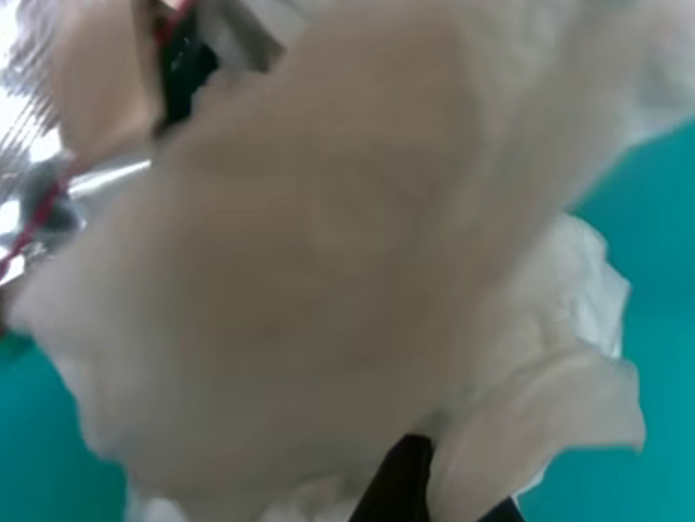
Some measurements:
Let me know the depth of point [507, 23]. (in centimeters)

Its depth is about 10.0 cm.

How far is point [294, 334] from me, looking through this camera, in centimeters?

Depth: 11.4 cm.

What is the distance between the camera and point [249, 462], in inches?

Its depth is about 4.7 in.

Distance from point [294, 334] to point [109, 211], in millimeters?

Approximately 41 mm.

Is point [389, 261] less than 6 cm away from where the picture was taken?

no

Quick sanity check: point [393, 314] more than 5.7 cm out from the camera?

yes

